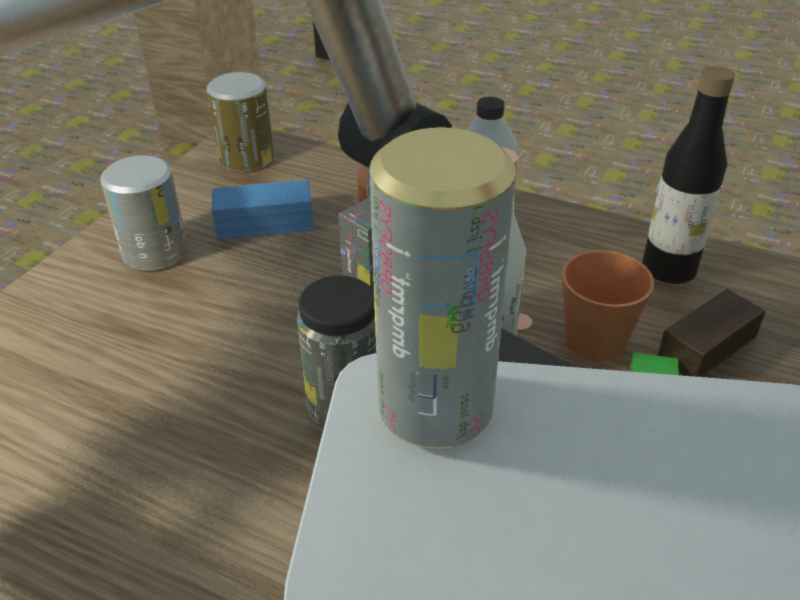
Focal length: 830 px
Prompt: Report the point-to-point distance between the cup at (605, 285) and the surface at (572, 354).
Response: 7.8 cm

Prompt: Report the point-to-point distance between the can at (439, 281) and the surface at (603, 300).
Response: 57.2 cm

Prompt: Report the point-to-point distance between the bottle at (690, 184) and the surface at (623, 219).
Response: 17.7 cm

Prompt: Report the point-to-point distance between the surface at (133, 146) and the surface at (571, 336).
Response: 256.4 cm

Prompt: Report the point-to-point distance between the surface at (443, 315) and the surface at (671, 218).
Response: 61.4 cm

